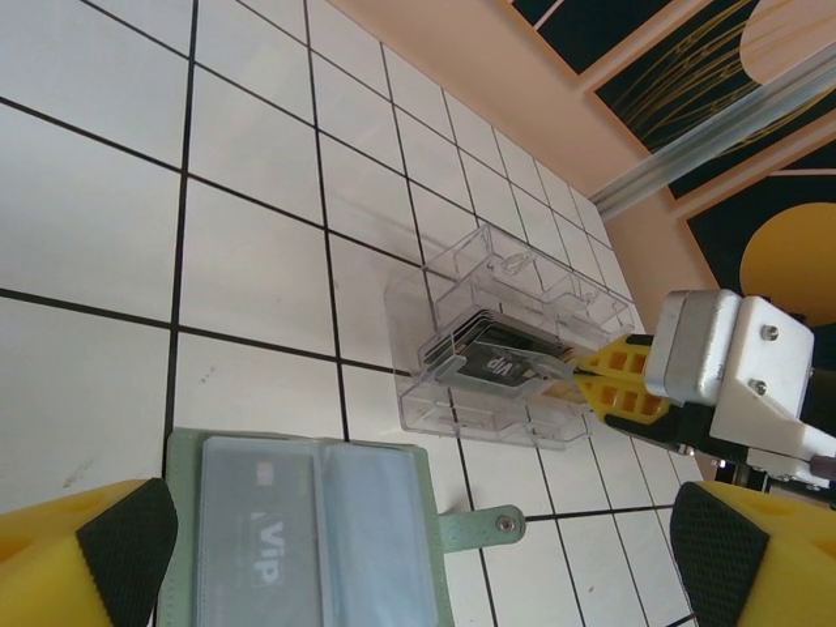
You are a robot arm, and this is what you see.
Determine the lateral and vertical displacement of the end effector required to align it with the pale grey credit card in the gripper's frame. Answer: 7 cm left; 12 cm down.
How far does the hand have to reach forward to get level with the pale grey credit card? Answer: 8 cm.
